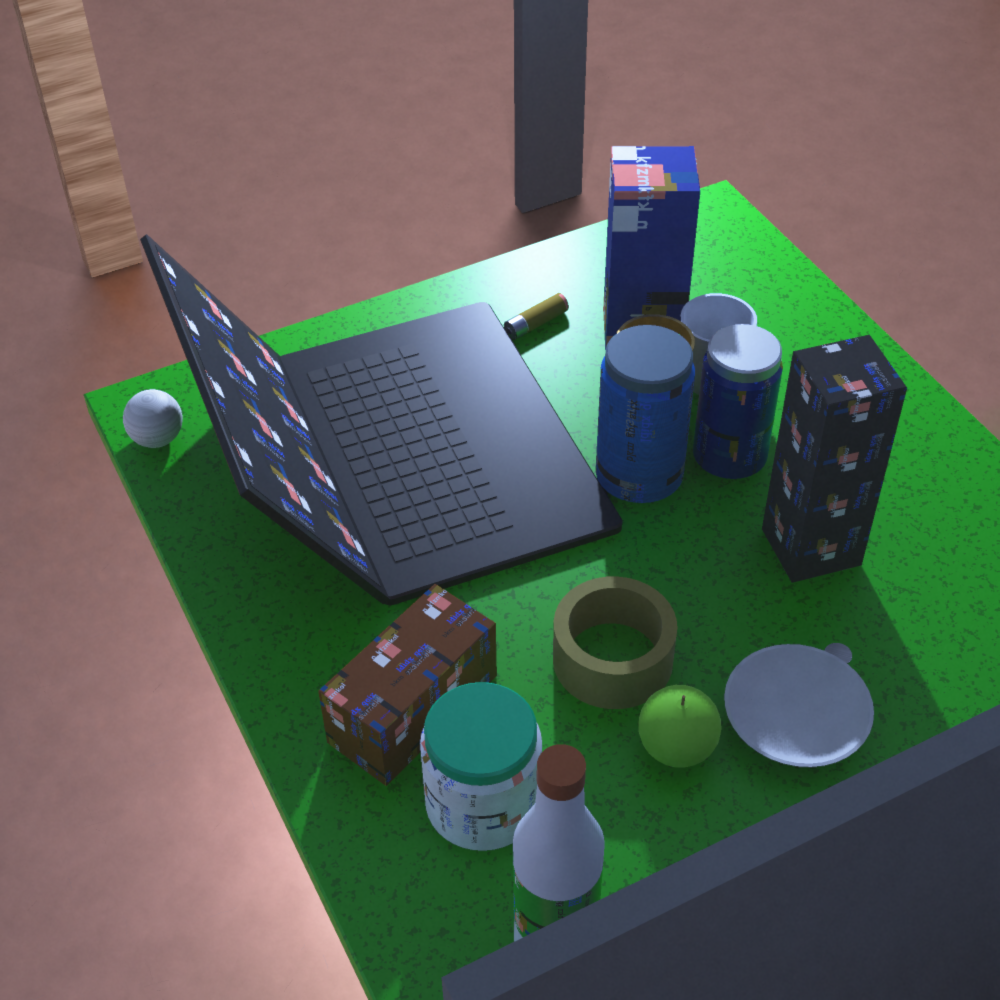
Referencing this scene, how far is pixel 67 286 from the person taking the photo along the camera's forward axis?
279.9cm

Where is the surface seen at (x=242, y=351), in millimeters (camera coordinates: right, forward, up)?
(-236, 1380, 136)

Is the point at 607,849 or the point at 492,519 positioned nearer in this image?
the point at 607,849

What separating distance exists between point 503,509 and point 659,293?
27.3 centimetres

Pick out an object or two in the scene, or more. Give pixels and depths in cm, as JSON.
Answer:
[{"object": "battery", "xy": [536, 316], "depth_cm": 152.8}, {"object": "box", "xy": [649, 233], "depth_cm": 140.1}]

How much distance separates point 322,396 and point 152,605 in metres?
0.935

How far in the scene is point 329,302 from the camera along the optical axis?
108.64 inches

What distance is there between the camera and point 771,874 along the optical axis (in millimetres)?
748

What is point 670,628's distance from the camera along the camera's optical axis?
122.1cm

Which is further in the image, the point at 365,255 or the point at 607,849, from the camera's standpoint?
the point at 365,255

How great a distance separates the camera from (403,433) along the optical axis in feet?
4.674

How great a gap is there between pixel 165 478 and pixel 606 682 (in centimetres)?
47.7

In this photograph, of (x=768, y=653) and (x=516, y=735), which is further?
(x=768, y=653)

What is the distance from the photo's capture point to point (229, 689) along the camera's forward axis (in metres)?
1.244

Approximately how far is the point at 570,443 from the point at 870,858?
674 mm

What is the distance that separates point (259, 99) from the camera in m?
3.213

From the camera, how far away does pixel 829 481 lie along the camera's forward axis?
4.015 ft

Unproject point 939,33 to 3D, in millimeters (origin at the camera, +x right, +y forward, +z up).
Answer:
(978, 3359, 1039)
